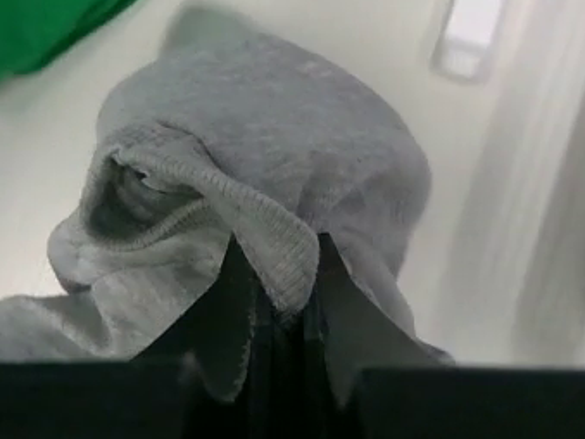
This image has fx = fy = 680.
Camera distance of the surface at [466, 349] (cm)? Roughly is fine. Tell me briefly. The surface at [466, 349] sits about 40 centimeters away.
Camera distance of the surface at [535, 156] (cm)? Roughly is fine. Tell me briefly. The surface at [535, 156] sits about 41 centimeters away.
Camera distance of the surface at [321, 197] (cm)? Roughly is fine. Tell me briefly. The surface at [321, 197] sits about 15 centimeters away.
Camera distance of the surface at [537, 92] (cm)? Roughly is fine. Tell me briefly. The surface at [537, 92] sits about 42 centimeters away.
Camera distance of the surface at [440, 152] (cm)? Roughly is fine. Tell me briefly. The surface at [440, 152] sits about 42 centimeters away.
